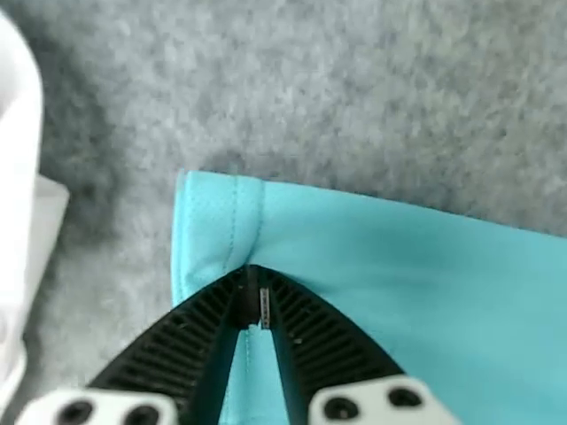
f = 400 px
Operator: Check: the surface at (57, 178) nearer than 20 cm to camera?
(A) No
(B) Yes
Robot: (B) Yes
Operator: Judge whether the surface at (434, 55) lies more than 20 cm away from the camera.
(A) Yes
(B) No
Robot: (B) No
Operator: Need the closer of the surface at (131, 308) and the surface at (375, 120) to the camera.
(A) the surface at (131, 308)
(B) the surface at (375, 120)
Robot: (B) the surface at (375, 120)
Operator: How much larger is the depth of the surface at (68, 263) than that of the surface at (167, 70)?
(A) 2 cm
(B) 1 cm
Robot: (A) 2 cm
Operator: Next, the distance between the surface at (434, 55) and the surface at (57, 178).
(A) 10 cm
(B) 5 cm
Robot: (A) 10 cm
